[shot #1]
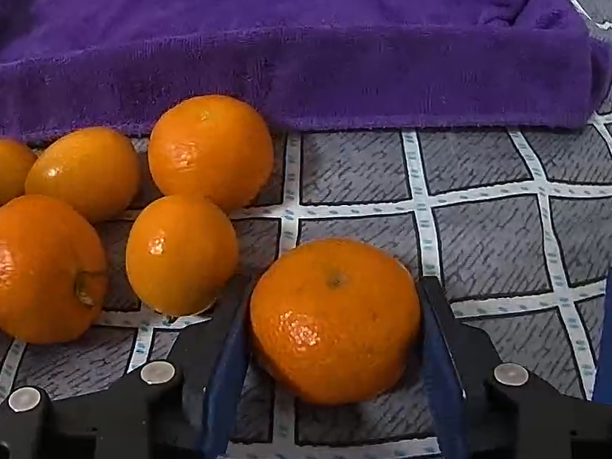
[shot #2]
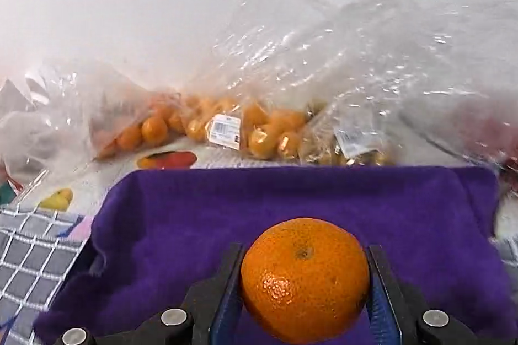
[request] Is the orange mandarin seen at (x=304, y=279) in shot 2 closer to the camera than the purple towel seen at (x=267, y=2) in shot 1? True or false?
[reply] true
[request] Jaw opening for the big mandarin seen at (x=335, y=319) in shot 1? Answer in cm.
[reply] approximately 3.9 cm
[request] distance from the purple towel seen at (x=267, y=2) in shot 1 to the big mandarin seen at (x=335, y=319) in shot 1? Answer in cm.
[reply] approximately 17.6 cm
